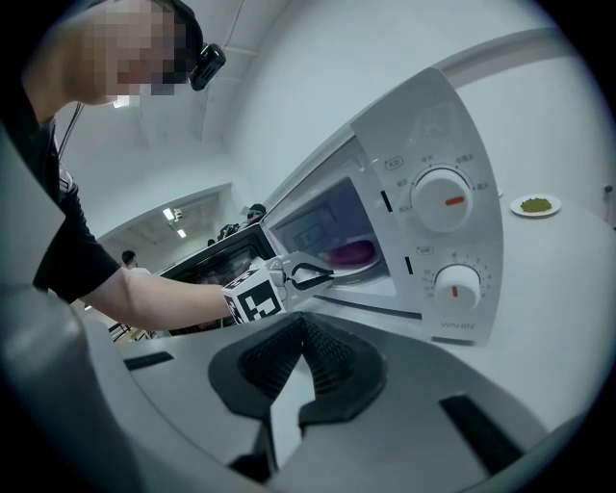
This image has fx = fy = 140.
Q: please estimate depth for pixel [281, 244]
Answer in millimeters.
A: Its depth is about 401 mm.
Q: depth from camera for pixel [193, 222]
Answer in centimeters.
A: 441.0 cm or so.
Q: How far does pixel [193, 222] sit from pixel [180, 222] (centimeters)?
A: ~55.3 cm
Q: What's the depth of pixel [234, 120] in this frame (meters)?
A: Approximately 1.717 m.
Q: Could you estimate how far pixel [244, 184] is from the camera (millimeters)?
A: About 2311 mm.
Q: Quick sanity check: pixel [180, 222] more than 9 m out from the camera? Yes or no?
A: no
